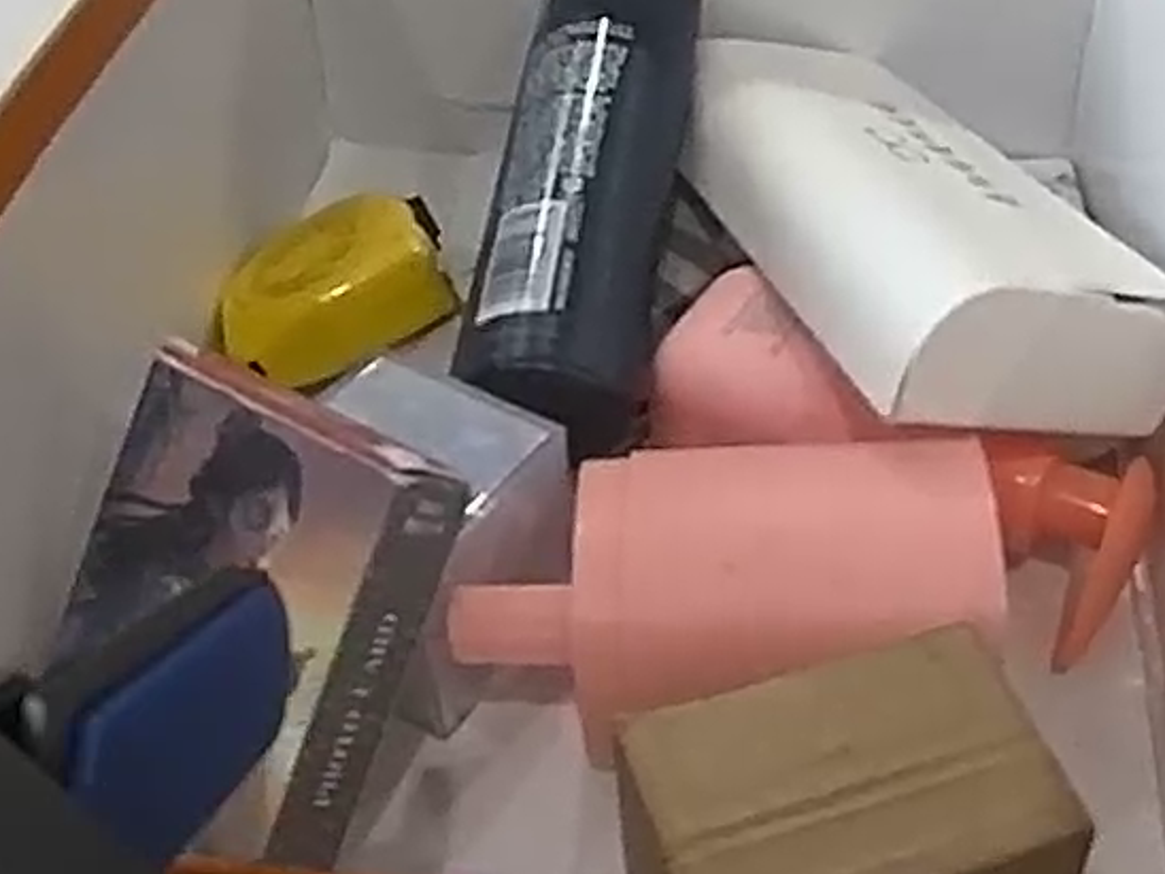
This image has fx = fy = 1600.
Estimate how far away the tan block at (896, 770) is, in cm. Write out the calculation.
Real size ≈ 6.1 cm
Opposite edges: (620, 777), (1060, 767)
Size in the image = sqrt((1060 - 620)^2 + (777 - 767)^2) = 440 px
Depth = focal length * real size / size in the image = 1600 * 6.1 / 440 = 22.2 cm
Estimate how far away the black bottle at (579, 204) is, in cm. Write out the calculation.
Real size ≈ 3.9 cm
Opposite edges: (491, 190), (673, 220)
Size in the image = sqrt((673 - 491)^2 + (220 - 190)^2) = 184 px
Depth = focal length * real size / size in the image = 1600 * 3.9 / 184 = 33.9 cm
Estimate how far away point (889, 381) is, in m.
0.267
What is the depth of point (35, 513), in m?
0.259
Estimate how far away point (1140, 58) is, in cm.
34.0
